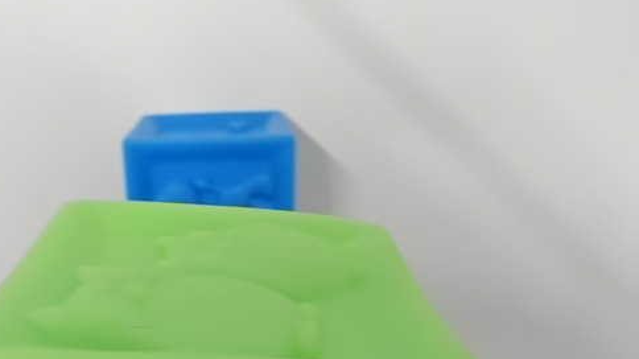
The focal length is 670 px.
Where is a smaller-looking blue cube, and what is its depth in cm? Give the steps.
Position in the image: (226, 159)
Edge pixels: (126, 160), (293, 160)
Apparent size = 293 − 126 = 167 px
True size ≈ 5.2 cm
Distance = focal length × true size ÷ apparent size = 670 × 5.2 ÷ 167 = 20.9 cm
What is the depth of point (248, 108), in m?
0.26
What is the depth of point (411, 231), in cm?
26.8
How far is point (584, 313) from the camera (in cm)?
27.8
